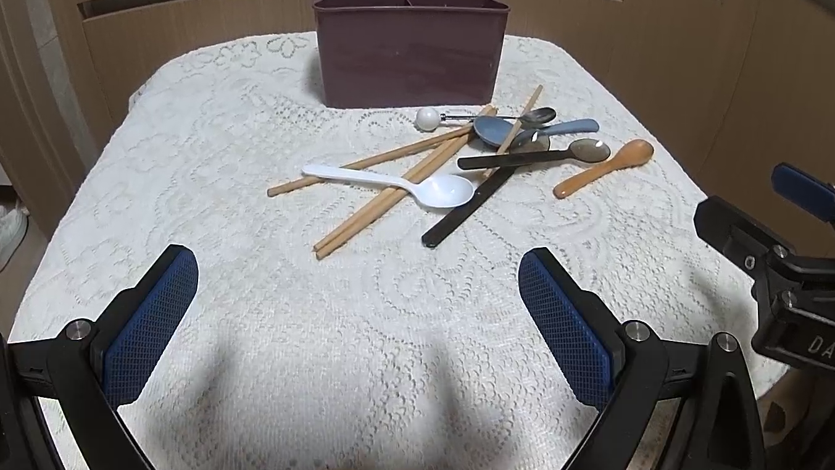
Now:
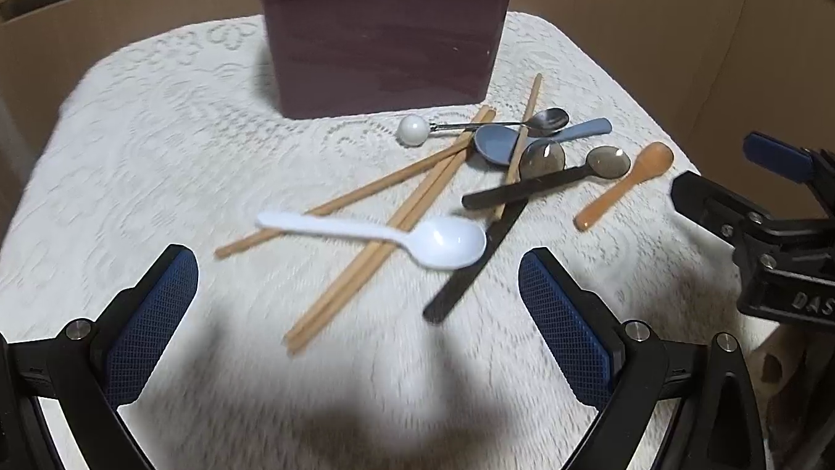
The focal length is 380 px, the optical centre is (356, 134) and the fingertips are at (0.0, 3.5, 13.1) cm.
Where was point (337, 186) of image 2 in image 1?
[365, 154]
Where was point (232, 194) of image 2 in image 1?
[284, 156]
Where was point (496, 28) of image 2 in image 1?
[496, 44]
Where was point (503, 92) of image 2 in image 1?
[507, 98]
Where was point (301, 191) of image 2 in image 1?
[337, 156]
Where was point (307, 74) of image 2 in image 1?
[347, 77]
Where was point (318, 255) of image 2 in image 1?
[346, 196]
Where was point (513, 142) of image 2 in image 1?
[507, 131]
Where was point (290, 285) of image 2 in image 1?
[323, 215]
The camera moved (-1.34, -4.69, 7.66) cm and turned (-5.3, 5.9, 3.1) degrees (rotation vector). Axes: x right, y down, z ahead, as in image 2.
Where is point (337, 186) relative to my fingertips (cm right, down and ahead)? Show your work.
In image 1: (365, 154)
Lens distortion: small
Without the rotation = (365, 154) rotated by (5.3, -5.9, -3.1) degrees = (326, 119)
Disparity in y = 119 - 186 = -67 px
Pixels from centre = 119 - 134 = -15 px
Depth = (focal length · move down - pixels from centre · move ahead) / disparity = (380 · (-4.69) - (-15) · 7.66) / (-67) = (-1782.2 - (-114.9)) / (-67) = -1667.3 / (-67) = 24.9 cm
Right of the camera = (x - centre x) · depth / focal length = (337 - 356) · 24.9 / 380 = -1.2 cm
Down from the camera = (y - centre y) · depth / focal length = (186 - 134) · 24.9 / 380 = 3.4 cm
Offset = (right, down, depth) - fingertips = (-1.2, 3.4, 24.9) - (0.0, 3.5, 13.1) = (-1.2, -0.1, 11.8) cm
Between the fingers? no
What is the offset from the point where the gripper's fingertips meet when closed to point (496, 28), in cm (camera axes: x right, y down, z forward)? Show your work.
In image 1: (496, 44)
Lens distortion: small
Without the rotation = (496, 44) rotated by (5.3, -5.9, -3.1) degrees = (450, 3)
Disparity in x = 450 - 496 = -46 px
Pixels from centre = 450 - 356 = 94 px
Depth = (focal length · move right - pixels from centre · move ahead) / disparity = (380 · (-1.34) - 94 · 7.66) / (-46) = (-509.2 - 720.04) / (-46) = -1229.24 / (-46) = 26.7 cm
Right of the camera ≈ 10.6 cm
Down from the camera ≈ -8.1 cm
Offset = (right, down, depth) - fingertips = (10.6, -8.1, 26.7) - (0.0, 3.5, 13.1) = (10.6, -11.6, 13.6) cm
Between the fingers? no
